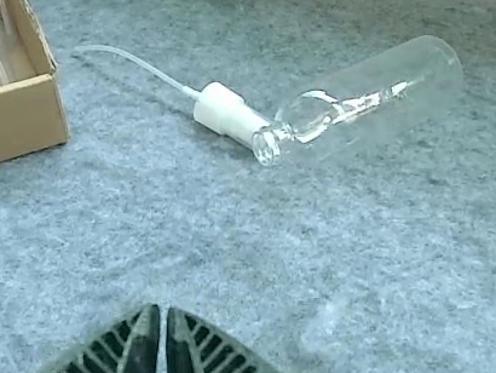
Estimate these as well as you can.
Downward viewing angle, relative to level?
46 deg.
